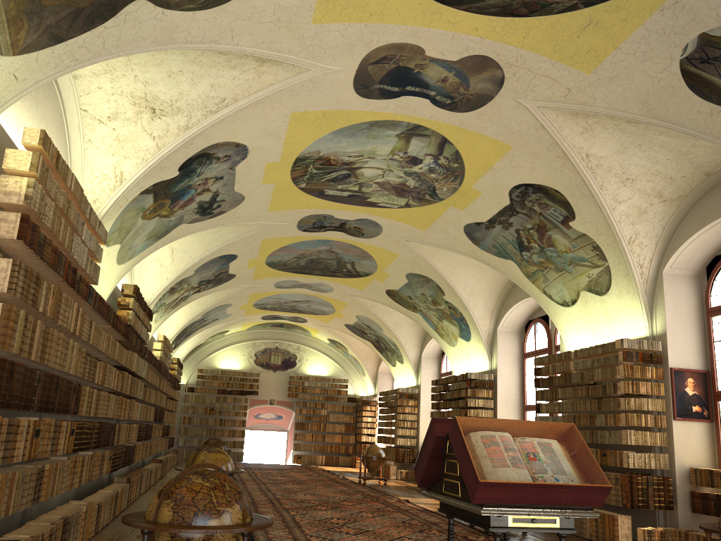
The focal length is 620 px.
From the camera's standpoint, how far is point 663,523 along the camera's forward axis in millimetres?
11850

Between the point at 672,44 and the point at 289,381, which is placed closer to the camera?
the point at 672,44

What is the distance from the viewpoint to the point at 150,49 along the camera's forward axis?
7.62 metres

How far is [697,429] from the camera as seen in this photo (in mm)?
11985

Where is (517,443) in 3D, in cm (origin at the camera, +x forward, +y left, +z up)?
(576, -145, -148)

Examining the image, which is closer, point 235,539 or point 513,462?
point 235,539

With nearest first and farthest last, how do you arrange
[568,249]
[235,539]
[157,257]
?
[235,539] → [568,249] → [157,257]

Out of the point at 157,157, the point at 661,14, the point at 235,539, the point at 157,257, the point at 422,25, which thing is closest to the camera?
the point at 235,539

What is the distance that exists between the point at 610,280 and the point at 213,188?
28.4 ft

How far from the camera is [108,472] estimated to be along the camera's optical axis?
42.8ft

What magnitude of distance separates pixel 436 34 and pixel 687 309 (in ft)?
25.1

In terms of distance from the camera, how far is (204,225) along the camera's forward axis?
1519 cm

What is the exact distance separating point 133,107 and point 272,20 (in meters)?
2.96

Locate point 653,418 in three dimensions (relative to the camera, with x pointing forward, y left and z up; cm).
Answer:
(1184, -556, -257)

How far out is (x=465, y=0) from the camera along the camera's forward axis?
8.39m

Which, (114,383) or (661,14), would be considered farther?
(114,383)

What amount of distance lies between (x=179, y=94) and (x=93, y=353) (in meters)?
5.02

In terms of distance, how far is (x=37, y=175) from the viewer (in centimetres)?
671

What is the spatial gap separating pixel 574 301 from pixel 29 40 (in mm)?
12384

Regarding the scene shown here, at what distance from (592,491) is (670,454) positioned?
7587 mm

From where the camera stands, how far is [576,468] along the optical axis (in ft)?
18.4

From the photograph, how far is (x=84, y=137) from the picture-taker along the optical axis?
10067mm

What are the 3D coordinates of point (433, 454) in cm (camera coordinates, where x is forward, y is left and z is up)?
(654, -76, -180)
